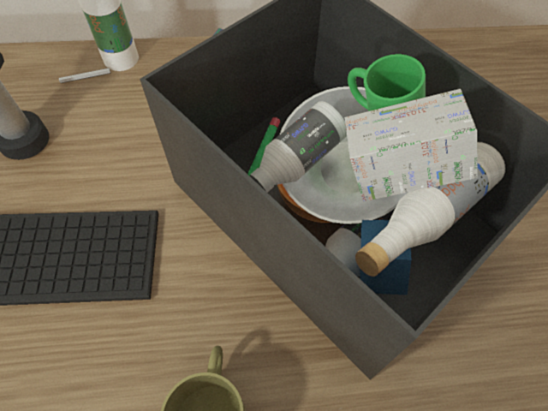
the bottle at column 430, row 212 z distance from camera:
49.3 centimetres
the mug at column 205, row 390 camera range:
58.6 centimetres
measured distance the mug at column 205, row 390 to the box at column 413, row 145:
38.1 centimetres
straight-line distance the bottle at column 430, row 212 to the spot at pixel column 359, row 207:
15.0 centimetres
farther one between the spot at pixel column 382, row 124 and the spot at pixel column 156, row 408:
the spot at pixel column 156, row 408
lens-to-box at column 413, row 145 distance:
46.6 centimetres
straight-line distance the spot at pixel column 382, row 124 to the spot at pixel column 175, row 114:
22.2 centimetres
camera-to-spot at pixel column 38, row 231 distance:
67.5 centimetres
